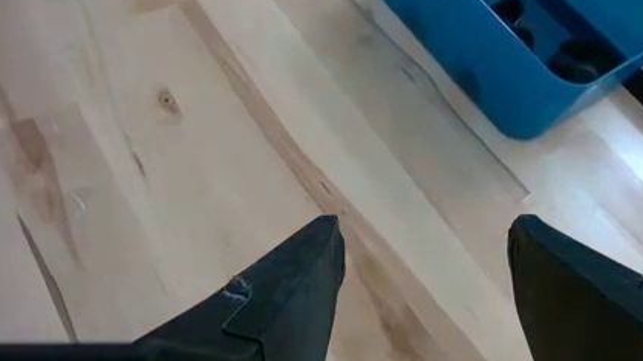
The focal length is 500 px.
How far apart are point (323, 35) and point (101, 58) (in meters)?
0.129

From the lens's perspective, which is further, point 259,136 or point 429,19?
point 429,19

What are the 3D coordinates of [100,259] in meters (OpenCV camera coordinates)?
(-0.098, 0.035, 0.241)

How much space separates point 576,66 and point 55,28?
0.318 meters

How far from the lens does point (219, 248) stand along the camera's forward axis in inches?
9.74

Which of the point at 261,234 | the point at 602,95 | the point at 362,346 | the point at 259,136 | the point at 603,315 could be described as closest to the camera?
the point at 603,315

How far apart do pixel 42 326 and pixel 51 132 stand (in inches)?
3.84

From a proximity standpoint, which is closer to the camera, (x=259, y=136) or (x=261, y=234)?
(x=261, y=234)

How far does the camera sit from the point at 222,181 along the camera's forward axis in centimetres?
26.4

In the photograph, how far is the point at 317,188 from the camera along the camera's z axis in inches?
10.52

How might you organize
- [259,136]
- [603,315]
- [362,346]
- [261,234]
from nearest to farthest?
[603,315] < [362,346] < [261,234] < [259,136]

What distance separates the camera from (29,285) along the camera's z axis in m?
0.233

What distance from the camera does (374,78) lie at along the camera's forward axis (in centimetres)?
30.7

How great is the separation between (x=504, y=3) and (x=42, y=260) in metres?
0.306

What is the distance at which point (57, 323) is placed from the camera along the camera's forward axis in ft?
0.742

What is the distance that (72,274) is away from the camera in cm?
23.6

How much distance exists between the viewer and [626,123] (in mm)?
312

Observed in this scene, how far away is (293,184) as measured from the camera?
267mm

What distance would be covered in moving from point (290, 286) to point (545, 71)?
21.4cm

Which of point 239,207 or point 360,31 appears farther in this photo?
point 360,31

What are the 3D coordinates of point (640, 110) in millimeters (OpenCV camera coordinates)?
(221, -48, 318)

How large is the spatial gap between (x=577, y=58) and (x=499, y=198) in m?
0.123

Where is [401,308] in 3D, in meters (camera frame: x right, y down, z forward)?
(0.039, 0.061, 0.241)
